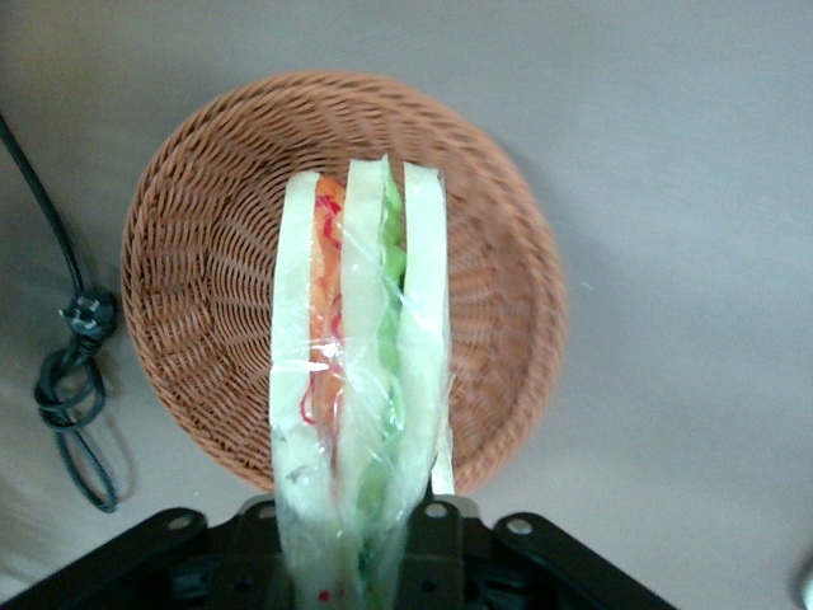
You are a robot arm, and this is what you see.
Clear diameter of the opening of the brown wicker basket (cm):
26
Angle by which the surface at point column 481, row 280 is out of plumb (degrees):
88
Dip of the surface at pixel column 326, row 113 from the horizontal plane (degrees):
59
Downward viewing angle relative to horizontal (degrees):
70
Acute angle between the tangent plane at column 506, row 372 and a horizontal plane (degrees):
65
